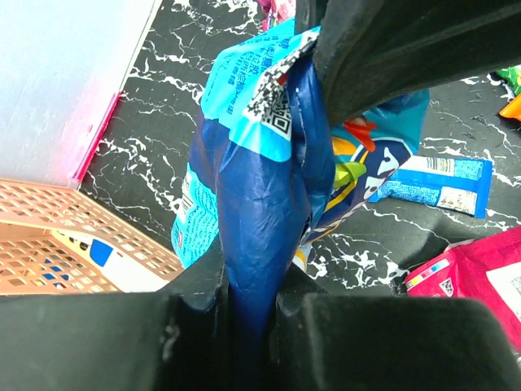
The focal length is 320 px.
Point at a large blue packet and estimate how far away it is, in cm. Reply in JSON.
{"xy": [275, 178], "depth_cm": 7.8}
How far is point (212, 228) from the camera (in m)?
0.156
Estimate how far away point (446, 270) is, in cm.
31.9
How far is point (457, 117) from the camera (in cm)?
36.8
